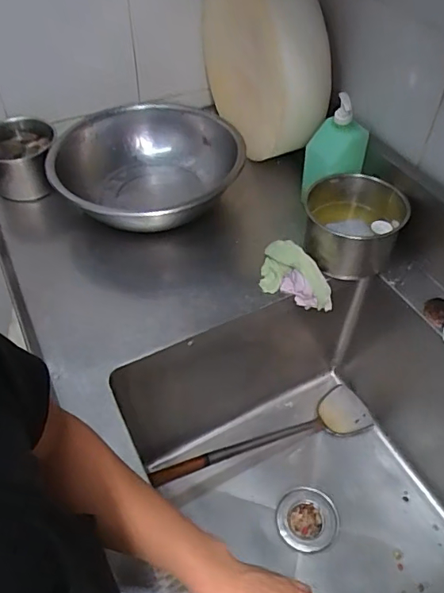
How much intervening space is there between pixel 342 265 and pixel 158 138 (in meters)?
0.484

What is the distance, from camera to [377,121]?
143.8 cm

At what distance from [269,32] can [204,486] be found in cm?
90.2

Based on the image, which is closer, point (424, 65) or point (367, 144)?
point (367, 144)

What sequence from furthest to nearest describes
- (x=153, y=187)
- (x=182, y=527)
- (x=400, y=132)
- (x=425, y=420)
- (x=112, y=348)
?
(x=400, y=132)
(x=153, y=187)
(x=425, y=420)
(x=112, y=348)
(x=182, y=527)

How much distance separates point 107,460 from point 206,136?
29.86 inches

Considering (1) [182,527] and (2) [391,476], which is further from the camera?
(2) [391,476]

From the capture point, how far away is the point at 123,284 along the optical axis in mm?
930

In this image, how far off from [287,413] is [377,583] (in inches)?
14.43

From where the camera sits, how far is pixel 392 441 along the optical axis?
1.077 metres

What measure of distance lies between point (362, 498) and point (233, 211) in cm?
63.5

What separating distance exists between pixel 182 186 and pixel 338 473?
70.0 centimetres

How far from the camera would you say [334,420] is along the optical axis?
108.0cm

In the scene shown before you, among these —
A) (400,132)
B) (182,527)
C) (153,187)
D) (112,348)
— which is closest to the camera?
(182,527)

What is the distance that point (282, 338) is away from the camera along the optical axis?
122.3 centimetres

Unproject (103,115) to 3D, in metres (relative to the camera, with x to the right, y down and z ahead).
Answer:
(-0.260, -0.397, 1.081)

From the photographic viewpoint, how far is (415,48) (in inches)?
42.56

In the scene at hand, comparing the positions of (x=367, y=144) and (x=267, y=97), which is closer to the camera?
(x=367, y=144)

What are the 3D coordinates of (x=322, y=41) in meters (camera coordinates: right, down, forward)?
(0.208, -0.529, 1.021)

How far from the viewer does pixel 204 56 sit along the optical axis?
3.825 ft

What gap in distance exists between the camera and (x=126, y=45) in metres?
1.141

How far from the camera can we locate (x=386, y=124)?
1430mm

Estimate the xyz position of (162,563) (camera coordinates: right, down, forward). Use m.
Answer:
(-0.057, 0.254, 0.465)
